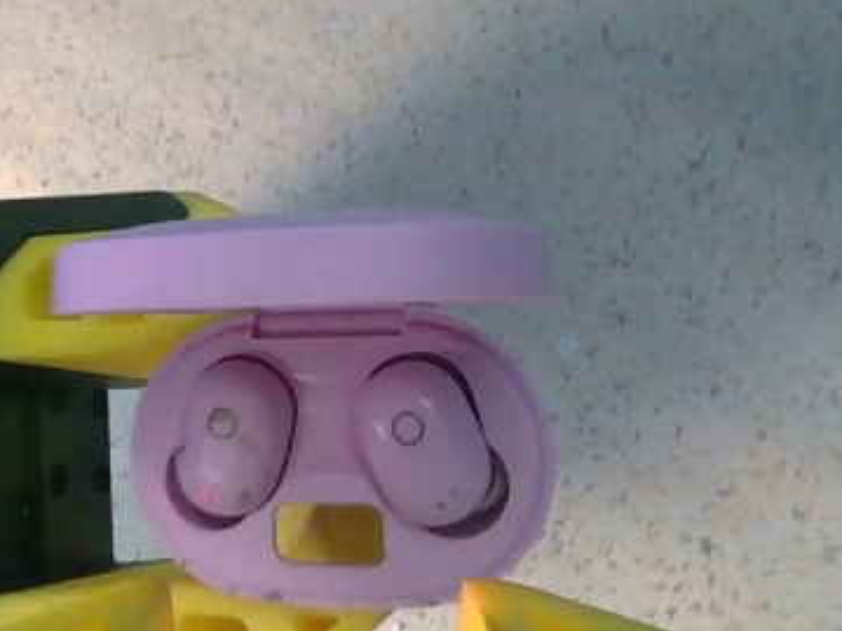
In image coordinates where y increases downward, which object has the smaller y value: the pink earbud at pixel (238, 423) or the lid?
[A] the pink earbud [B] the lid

[B] the lid

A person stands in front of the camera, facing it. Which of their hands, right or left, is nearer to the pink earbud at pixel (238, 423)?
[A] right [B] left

[A] right

